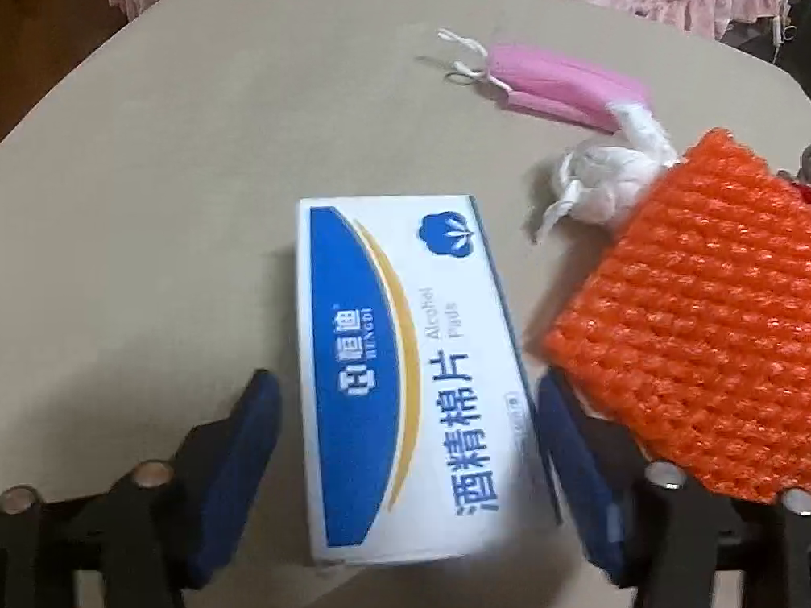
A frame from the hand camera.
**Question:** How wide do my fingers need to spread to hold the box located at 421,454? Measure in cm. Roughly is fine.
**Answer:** Around 5 cm across.

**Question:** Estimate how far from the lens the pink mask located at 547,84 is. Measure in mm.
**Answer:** The camera is 231 mm from the pink mask located at 547,84.

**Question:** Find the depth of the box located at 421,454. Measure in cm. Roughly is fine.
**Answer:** It's 11 cm away.

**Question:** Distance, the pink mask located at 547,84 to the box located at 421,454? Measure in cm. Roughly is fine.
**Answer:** roughly 19 cm

